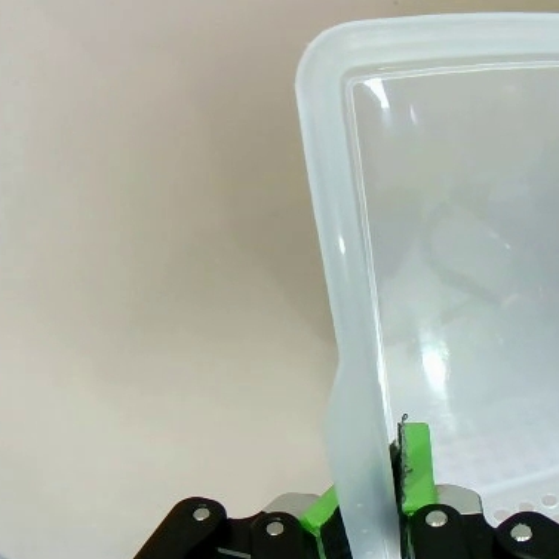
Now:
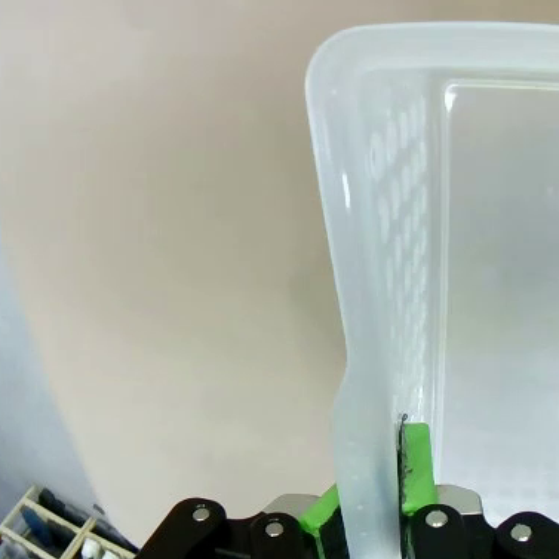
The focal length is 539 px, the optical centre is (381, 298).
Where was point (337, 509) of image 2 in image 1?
on the gripper
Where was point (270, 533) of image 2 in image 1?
on the gripper
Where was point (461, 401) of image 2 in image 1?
[8, 374]
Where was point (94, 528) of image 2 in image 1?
out of view
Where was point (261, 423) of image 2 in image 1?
out of view
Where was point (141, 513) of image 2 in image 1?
out of view
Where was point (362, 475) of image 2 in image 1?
moved
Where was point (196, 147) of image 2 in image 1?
out of view
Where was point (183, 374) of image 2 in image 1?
out of view
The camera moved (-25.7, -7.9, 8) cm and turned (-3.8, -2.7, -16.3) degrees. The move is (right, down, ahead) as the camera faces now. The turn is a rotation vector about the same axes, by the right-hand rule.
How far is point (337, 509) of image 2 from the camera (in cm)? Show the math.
Match in image 1: it moves with the camera, so can't triangulate
Depth ≈ 11.6 cm
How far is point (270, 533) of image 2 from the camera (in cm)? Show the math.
Match in image 1: it moves with the camera, so can't triangulate
Depth ≈ 10.1 cm
